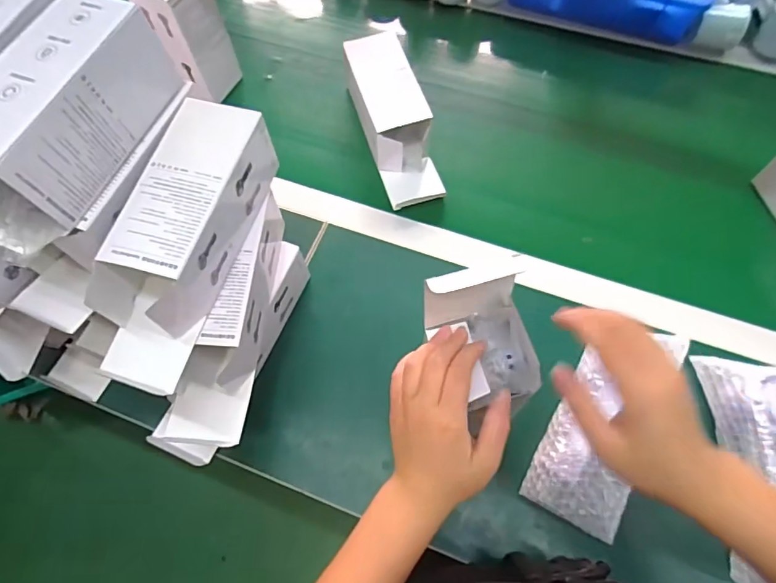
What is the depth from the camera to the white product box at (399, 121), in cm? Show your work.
Opposite edges: (365, 36), (426, 201)
Real size across the view ≈ 22.9 cm
Apparent size = √((426 − 365)² + (201 − 36)²) = 176 px
Focal length ≈ 490 px
Depth = focal length × real size ÷ apparent size = 490 × 22.9 ÷ 176 = 63.8 cm
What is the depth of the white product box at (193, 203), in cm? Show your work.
Opposite edges: (231, 106), (121, 326)
Real size across the view ≈ 20.7 cm
Apparent size = √((231 − 121)² + (326 − 106)²) = 246 px
Depth = focal length × real size ÷ apparent size = 490 × 20.7 ÷ 246 = 41.2 cm
